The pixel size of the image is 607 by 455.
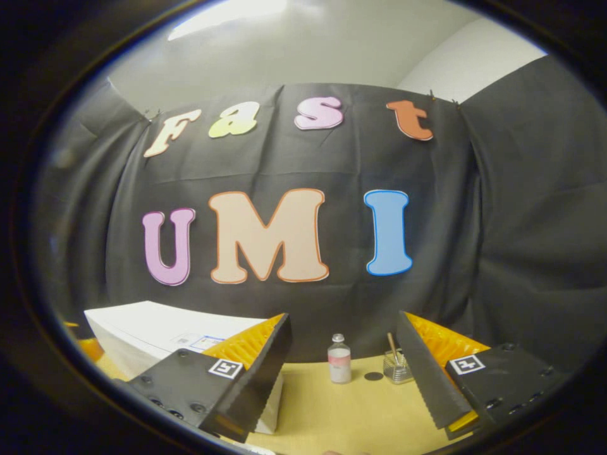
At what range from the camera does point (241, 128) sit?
2.351 ft

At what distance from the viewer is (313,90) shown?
0.772 metres

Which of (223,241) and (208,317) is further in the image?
(223,241)

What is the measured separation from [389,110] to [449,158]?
0.369m

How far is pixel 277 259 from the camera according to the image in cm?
60.0

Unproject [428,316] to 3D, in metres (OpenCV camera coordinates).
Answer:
(0.451, 0.383, 0.582)

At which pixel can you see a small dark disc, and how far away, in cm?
[373,376], 41.5 cm

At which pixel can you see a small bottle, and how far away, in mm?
(339, 359), 406 mm

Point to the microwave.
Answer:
[152,328]

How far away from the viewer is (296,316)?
0.573 meters

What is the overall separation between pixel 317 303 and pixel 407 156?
27.30 inches

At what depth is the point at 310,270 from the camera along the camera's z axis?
23.30 inches

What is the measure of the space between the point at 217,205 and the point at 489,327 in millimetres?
1239

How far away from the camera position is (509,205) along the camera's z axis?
1.618ft

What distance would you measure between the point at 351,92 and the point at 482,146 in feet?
2.335

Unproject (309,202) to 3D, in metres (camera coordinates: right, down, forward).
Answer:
(0.018, -0.088, 0.628)

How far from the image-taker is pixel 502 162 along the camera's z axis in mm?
509

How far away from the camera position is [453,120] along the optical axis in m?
0.717

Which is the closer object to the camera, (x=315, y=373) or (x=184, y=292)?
(x=315, y=373)

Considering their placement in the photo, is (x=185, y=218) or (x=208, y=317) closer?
(x=208, y=317)
